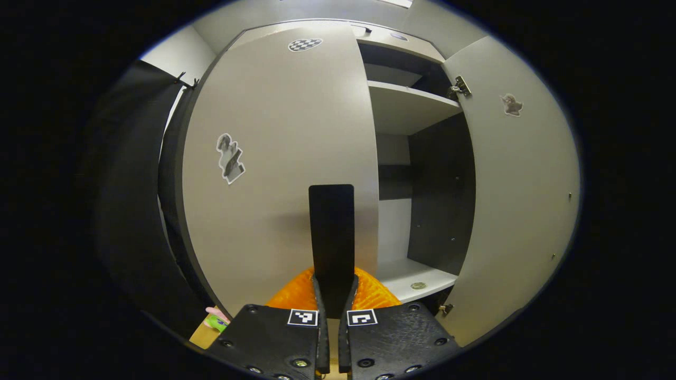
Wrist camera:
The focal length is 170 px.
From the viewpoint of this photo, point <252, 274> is 18.8 cm away.
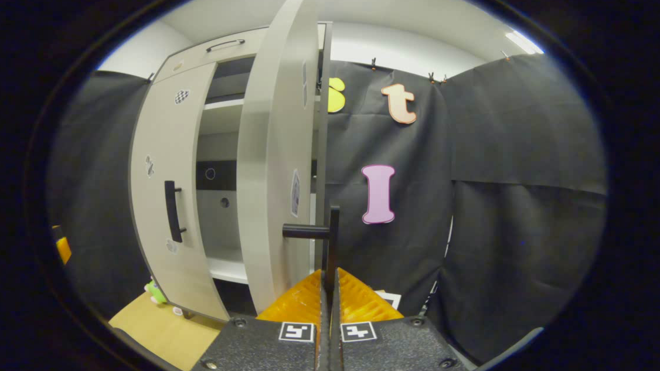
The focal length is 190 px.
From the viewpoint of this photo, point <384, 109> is 90.0 cm away.
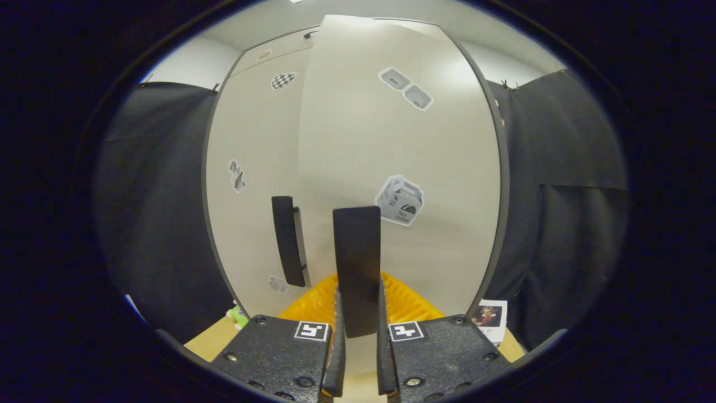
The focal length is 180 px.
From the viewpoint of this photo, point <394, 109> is 16.9 cm away.
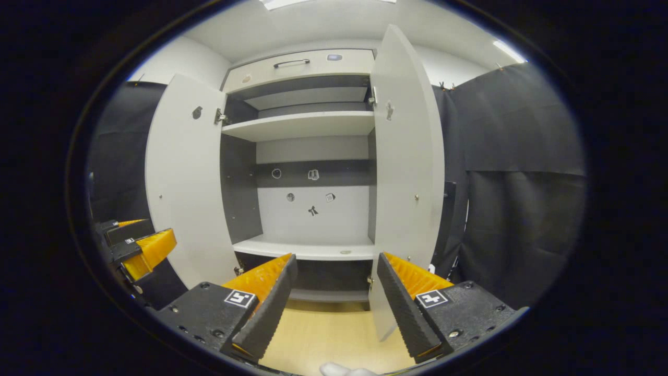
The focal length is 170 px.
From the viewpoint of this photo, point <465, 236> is 91.2 cm away.
